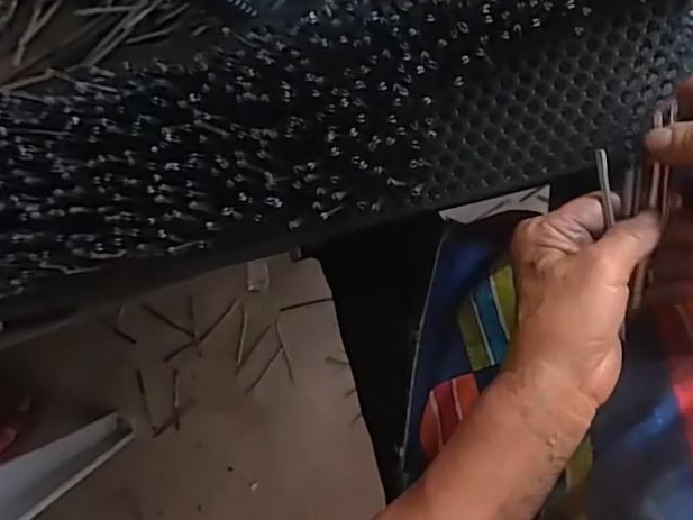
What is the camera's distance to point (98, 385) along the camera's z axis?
120.3 cm

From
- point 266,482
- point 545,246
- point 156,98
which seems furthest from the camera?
point 266,482

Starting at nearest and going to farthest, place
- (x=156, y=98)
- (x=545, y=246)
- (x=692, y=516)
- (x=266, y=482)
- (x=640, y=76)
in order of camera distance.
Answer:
(x=692, y=516), (x=545, y=246), (x=640, y=76), (x=156, y=98), (x=266, y=482)

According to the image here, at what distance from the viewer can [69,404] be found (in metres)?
1.167

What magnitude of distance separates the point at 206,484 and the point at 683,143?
996 mm

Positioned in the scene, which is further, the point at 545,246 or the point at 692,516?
the point at 545,246

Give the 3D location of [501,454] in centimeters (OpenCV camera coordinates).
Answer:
(7.4, 9.0, 28.7)

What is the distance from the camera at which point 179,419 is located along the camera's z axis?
1105mm

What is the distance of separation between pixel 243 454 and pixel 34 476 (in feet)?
0.934

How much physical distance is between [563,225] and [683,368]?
0.312 ft

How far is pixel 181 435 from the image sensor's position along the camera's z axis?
1.107 metres

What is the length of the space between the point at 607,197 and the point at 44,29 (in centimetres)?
44.8

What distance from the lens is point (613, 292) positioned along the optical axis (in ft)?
0.930

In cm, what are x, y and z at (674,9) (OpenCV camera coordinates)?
(18.9, -14.4, 33.0)

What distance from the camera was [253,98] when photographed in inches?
14.35

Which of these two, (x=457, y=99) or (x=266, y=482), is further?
(x=266, y=482)

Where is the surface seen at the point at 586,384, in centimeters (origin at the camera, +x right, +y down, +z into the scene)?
(11.6, 5.9, 28.8)

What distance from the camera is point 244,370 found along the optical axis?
1.065 m

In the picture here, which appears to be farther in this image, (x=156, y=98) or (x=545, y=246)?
(x=156, y=98)

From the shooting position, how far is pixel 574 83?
354 millimetres

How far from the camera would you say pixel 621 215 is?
317 mm

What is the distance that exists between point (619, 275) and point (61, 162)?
319 mm

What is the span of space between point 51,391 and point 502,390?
1.005 meters
